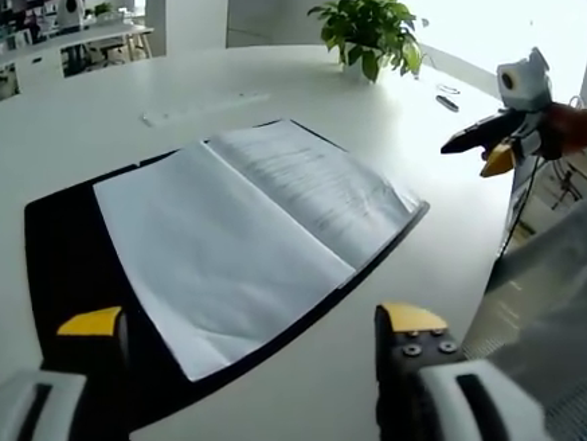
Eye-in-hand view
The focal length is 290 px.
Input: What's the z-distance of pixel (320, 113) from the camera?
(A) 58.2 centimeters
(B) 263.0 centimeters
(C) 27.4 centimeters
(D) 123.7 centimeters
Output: (A) 58.2 centimeters
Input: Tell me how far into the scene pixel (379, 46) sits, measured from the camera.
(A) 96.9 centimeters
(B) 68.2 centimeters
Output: (B) 68.2 centimeters
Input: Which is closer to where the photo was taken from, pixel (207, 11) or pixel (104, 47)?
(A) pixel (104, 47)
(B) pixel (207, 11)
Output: (B) pixel (207, 11)
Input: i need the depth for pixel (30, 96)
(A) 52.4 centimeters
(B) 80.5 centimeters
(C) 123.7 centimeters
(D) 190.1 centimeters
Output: (A) 52.4 centimeters
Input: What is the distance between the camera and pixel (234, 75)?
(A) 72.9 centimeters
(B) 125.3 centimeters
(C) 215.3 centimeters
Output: (A) 72.9 centimeters
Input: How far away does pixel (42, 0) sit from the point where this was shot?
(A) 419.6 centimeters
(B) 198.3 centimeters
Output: (B) 198.3 centimeters
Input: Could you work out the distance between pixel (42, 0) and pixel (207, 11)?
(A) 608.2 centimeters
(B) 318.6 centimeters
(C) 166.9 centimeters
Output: (B) 318.6 centimeters
